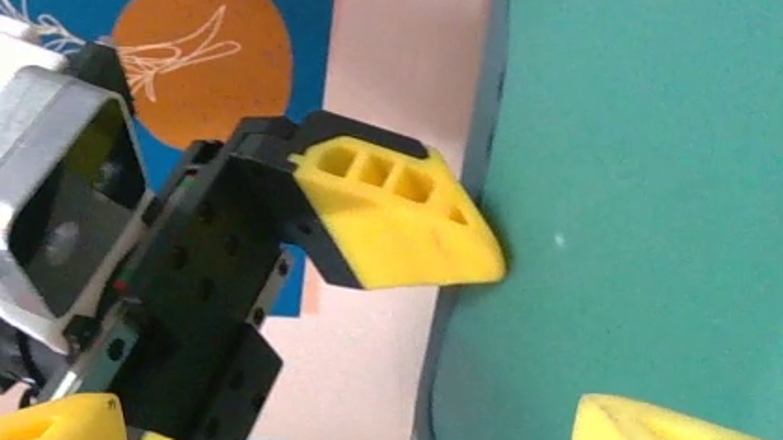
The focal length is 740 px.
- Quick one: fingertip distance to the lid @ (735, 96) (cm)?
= 8.5
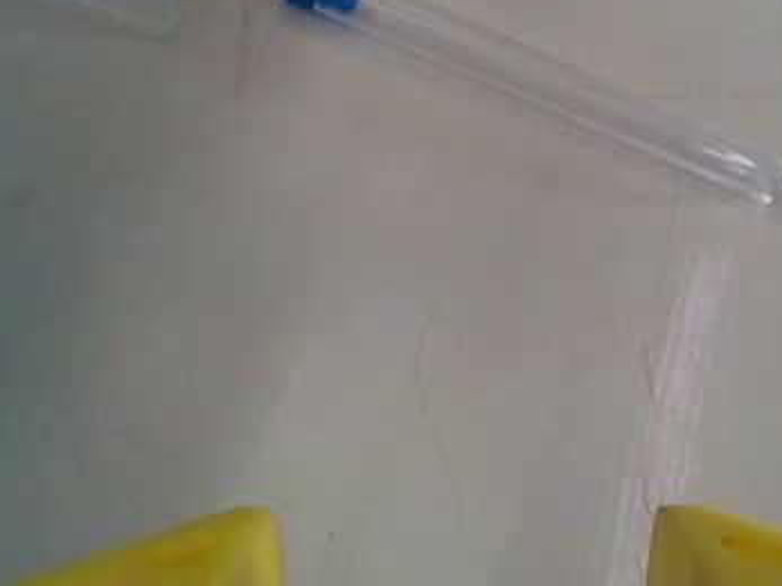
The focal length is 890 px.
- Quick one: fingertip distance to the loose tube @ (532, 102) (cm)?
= 18.5
